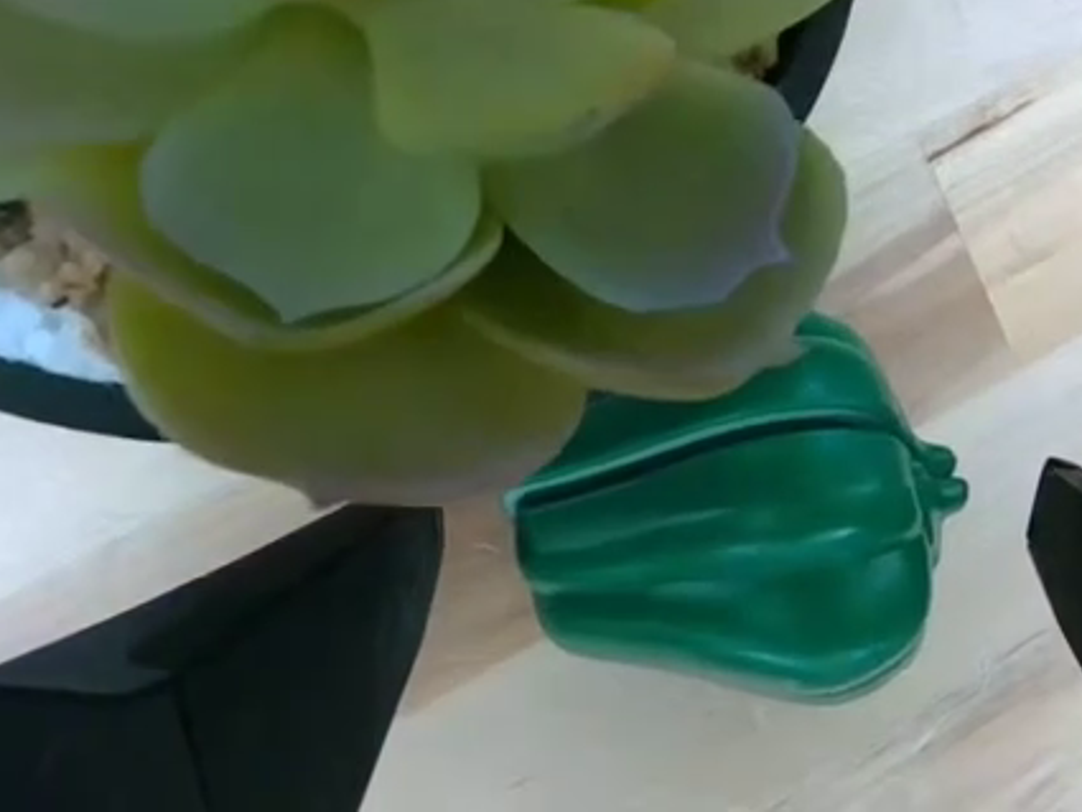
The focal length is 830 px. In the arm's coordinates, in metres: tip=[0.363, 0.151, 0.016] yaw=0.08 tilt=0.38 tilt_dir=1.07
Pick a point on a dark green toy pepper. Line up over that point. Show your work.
Dark green toy pepper: pixel (729, 528)
Going straight down, the gripper lands at: (730, 506)
Error right in the picture ≈ -0.005 m
Error up in the picture ≈ 0.000 m
Picture right, in the arm's axes = (cos(yaw), sin(yaw)) = (cos(0.08), sin(0.08)) = (0.997, 0.080)
Picture up, in the arm's axes = (-sin(yaw), cos(yaw)) = (-0.080, 0.997)
Move = error right * picture right + error up * picture up = -0.005 * (0.997, 0.080) + 0.000 * (-0.080, 0.997) = (-0.005, 0.000) m
Target = tip + move = (0.363, 0.151) + (-0.005, 0.000) = (0.358, 0.151) m
Length of the move = sqrt((-0.005)^2 + 0.000^2) = 0.005 m
Lined up before the move (within 0.02 m)? 0.005 < 0.02, so yes
